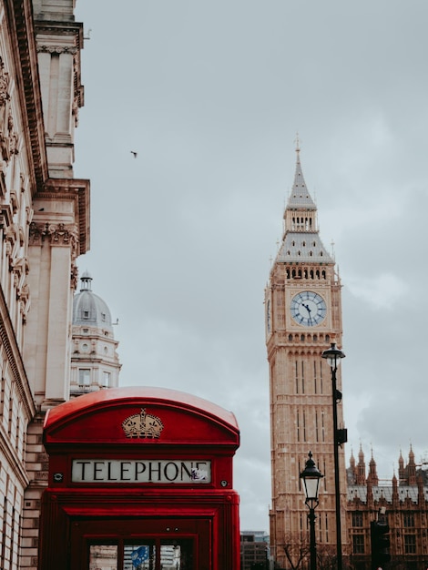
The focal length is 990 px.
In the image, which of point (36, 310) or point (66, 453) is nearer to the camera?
point (66, 453)

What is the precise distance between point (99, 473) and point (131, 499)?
1.26 feet

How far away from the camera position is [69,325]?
32250 millimetres

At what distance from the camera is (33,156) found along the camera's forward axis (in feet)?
89.9

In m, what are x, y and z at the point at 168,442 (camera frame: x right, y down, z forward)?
(-0.40, 1.38, 8.71)

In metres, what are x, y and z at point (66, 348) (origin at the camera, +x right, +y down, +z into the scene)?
(-4.49, 1.93, 30.36)

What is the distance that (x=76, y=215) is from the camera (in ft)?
103

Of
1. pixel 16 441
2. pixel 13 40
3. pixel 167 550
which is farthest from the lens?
pixel 16 441

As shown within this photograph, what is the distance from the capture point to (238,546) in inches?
336

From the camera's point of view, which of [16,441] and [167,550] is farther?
[16,441]

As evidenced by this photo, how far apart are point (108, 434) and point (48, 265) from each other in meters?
21.9

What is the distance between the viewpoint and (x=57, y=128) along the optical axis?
105ft

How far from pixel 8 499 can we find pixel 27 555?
15.5ft

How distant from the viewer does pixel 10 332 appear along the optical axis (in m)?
20.6

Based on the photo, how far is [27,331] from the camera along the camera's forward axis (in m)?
29.3

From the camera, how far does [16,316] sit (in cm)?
2611

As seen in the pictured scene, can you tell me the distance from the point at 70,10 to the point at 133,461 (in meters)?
27.3

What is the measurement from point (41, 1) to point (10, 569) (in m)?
19.1

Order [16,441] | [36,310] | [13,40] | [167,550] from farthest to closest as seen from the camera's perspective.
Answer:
[36,310] → [16,441] → [13,40] → [167,550]

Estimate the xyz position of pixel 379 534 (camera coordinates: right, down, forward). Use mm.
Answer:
(2418, 3643, 14547)

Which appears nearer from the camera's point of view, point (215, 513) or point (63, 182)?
point (215, 513)

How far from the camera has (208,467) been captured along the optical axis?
8.77m

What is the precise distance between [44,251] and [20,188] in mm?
4827
